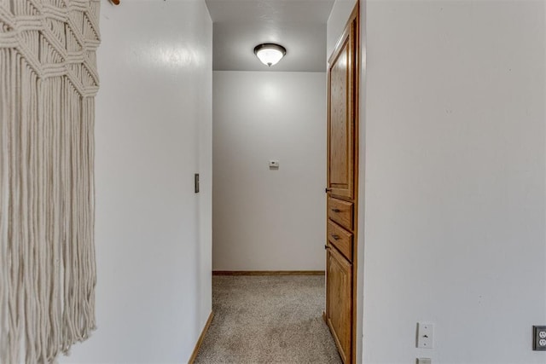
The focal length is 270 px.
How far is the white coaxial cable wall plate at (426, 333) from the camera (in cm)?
128.0
